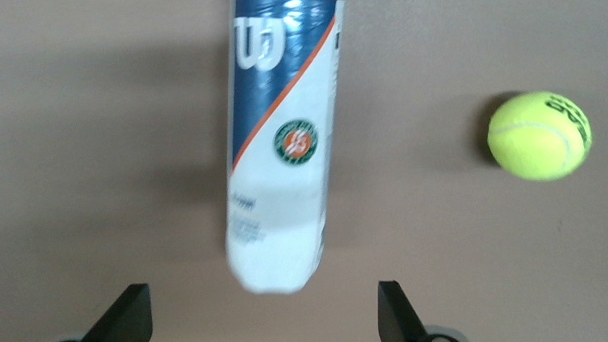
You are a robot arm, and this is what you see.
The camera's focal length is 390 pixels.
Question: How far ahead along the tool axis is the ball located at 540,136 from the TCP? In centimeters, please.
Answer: That'd be 11 cm.

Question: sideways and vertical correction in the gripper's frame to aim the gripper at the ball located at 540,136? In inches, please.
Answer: Go 7 in right and 2 in up.

